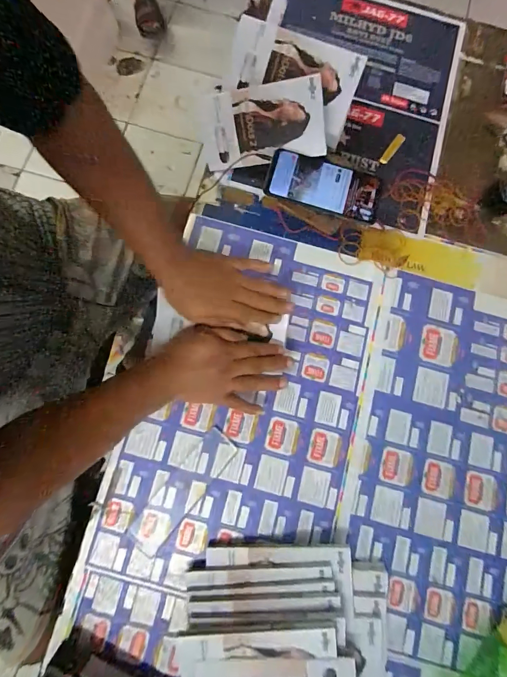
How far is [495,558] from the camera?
502 mm

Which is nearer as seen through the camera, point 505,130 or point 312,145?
point 312,145

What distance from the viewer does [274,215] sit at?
51.2cm

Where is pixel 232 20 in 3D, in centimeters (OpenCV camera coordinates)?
(-9.1, -136.7, 131.7)

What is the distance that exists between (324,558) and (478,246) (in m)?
0.48

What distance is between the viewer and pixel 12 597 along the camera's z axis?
1.591 feet

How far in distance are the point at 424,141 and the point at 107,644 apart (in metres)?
0.81

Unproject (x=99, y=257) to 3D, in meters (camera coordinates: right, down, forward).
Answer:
(-0.222, -0.124, 0.505)

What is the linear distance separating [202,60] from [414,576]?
1736 mm

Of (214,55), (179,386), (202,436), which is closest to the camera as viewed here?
(179,386)

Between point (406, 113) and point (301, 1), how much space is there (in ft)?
0.89

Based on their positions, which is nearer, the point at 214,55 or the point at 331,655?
the point at 331,655

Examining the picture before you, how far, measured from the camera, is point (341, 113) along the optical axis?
0.44m

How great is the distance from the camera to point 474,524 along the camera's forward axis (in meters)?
0.51

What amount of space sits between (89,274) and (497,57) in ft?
2.52

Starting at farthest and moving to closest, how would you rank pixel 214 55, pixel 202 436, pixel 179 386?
pixel 214 55 → pixel 202 436 → pixel 179 386

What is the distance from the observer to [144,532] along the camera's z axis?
1.623 feet

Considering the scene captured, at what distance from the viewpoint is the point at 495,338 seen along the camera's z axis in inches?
20.43

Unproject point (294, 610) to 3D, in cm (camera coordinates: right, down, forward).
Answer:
(4.8, 30.1, 45.9)

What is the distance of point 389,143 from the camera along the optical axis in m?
0.52

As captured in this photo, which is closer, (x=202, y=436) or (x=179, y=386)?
(x=179, y=386)

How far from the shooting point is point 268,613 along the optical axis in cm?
46.2

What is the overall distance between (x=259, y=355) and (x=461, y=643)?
0.43 meters
